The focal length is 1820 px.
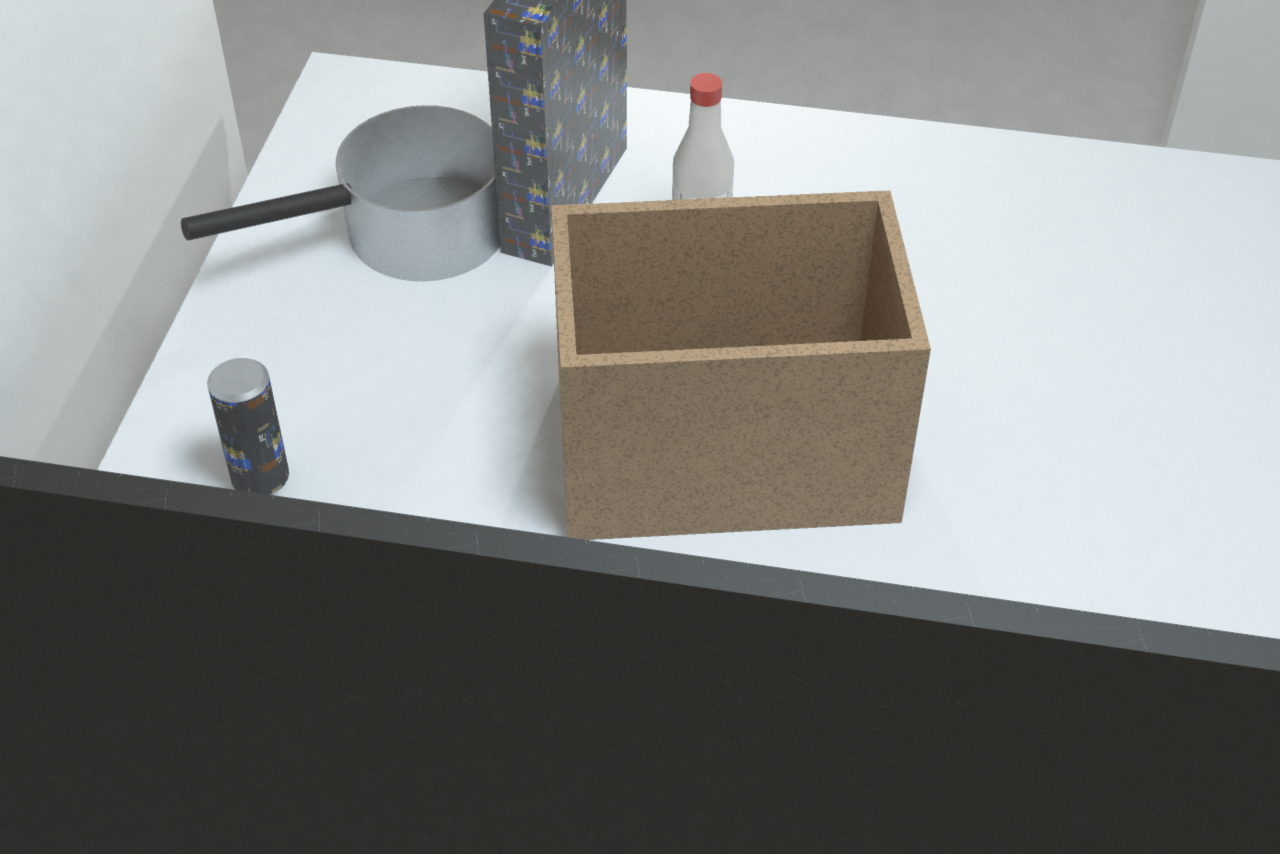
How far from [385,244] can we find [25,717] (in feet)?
2.54

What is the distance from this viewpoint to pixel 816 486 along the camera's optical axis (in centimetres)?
158.6

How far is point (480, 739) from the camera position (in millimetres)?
1070

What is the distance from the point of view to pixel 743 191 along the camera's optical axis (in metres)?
1.95

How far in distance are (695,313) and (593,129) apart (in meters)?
0.29

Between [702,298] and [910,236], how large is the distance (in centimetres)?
33.1

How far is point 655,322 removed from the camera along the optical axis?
5.532ft

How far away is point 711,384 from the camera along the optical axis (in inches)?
58.36

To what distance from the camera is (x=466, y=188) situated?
1.94 meters

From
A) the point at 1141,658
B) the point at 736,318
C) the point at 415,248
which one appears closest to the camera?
the point at 1141,658

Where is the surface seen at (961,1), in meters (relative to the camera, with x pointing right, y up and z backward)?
(0.640, 0.848, -3.617)

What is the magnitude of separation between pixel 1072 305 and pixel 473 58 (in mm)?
1914

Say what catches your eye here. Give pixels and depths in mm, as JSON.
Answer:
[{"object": "box", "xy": [553, 110], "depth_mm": 1739}, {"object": "pot", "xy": [399, 177], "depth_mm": 1945}]

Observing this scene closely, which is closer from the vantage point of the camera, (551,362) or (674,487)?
(674,487)

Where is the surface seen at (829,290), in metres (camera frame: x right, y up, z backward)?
(0.175, 0.126, -1.672)

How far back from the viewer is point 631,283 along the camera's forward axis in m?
1.65

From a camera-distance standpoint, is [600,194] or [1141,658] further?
[600,194]

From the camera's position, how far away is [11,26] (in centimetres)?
164.2
